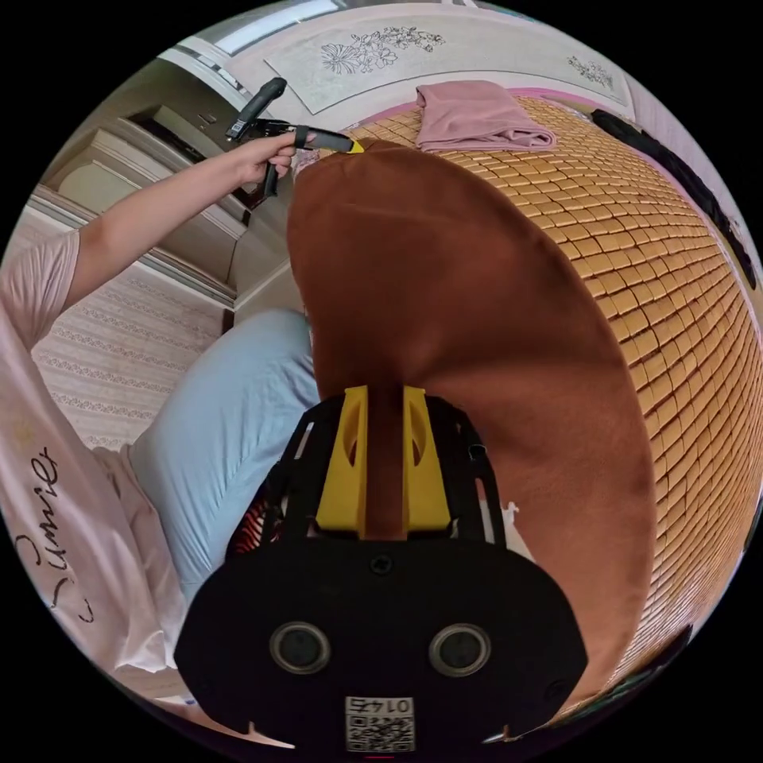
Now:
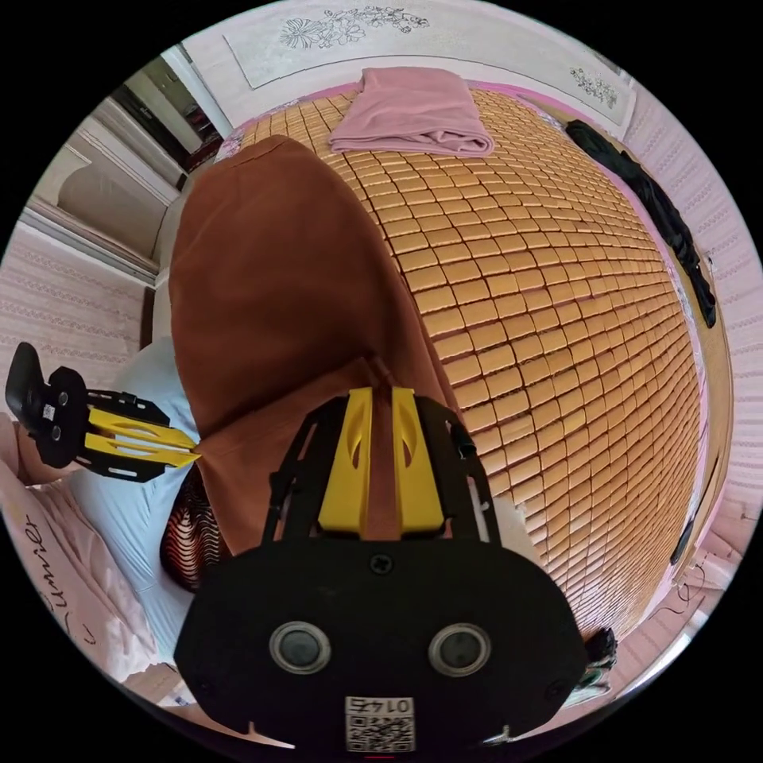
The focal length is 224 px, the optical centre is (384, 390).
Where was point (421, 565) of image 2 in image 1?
on the gripper
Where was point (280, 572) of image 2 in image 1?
on the gripper
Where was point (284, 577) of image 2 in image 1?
on the gripper
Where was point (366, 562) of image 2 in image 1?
on the gripper
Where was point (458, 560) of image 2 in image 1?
on the gripper
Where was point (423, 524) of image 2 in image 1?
on the gripper
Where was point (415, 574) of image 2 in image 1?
on the gripper
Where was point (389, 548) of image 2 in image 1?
on the gripper
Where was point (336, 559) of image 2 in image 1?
on the gripper
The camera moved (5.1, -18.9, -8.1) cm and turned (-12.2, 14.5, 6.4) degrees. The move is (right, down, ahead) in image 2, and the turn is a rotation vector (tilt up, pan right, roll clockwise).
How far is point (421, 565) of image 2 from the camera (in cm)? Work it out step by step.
In image 1: it moves with the camera, so can't triangulate
Depth ≈ 4.3 cm
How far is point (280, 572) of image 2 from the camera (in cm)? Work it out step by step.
In image 1: it moves with the camera, so can't triangulate
Depth ≈ 4.0 cm
